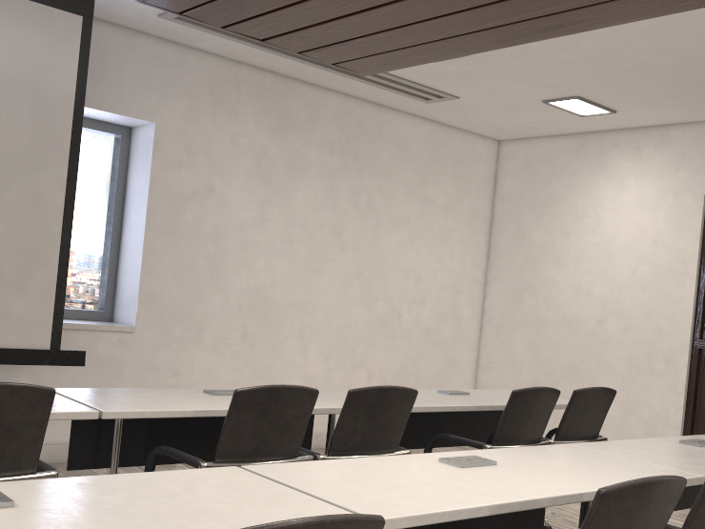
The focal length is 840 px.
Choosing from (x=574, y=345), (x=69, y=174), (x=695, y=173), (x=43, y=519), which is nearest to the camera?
(x=43, y=519)

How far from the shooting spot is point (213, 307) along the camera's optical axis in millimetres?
6300

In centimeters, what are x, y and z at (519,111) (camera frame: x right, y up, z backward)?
(138, 126, -698)

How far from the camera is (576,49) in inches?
205

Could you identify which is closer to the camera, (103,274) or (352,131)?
(103,274)

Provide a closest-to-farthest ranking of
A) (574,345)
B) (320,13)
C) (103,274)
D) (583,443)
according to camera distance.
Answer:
(583,443) < (320,13) < (103,274) < (574,345)

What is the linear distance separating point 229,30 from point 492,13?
51.2 inches

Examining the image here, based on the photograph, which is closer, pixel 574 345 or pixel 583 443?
pixel 583 443

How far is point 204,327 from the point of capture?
6.25m

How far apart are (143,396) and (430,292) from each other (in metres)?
4.53

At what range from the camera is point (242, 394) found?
2.97 m

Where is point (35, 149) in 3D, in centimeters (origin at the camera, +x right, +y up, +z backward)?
(-177, 64, -482)

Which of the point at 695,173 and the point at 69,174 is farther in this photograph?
the point at 695,173

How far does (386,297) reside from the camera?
7390 millimetres

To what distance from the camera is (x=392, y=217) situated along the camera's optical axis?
7399mm

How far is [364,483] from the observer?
2258mm

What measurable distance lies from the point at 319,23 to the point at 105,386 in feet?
10.3

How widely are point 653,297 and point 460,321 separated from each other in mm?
1881

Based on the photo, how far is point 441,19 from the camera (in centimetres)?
355

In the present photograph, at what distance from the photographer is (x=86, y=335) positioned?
5.69 metres

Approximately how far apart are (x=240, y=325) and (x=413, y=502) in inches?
176

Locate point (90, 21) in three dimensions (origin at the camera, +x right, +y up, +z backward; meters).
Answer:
(-1.51, 1.40, -5.00)

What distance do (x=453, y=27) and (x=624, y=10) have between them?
2.39 feet
